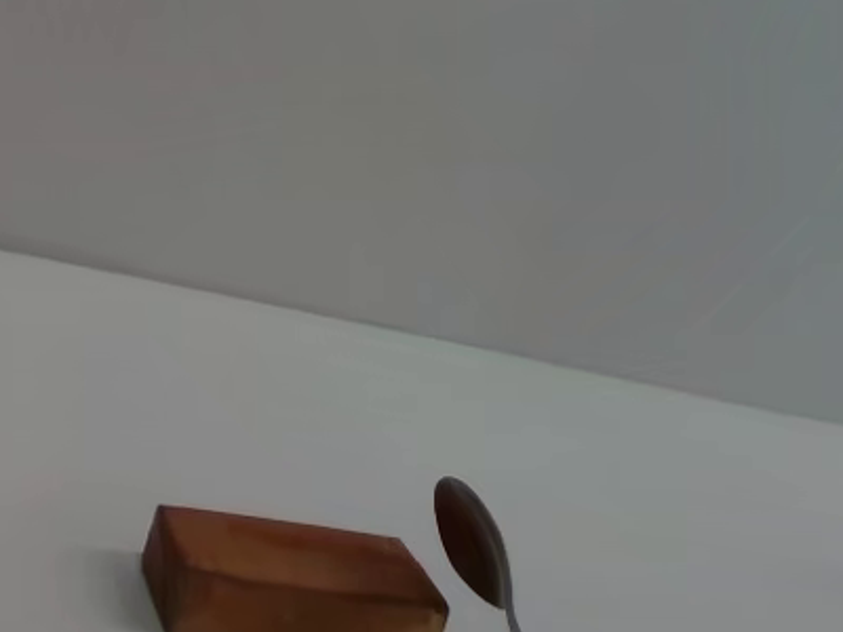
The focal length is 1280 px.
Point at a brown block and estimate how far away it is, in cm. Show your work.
Position in the image: (237, 582)
Edges: (144, 570), (446, 603)
Size in the image = sqrt((446 - 144)^2 + (603 - 570)^2) = 304 px
Physical size ≈ 6.5 cm
Distance from the camera = focal length * physical size / size in the image = 1280 * 6.5 / 304 = 27.4 cm
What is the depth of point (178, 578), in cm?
25.8
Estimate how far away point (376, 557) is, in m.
0.285
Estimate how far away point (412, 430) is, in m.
0.436
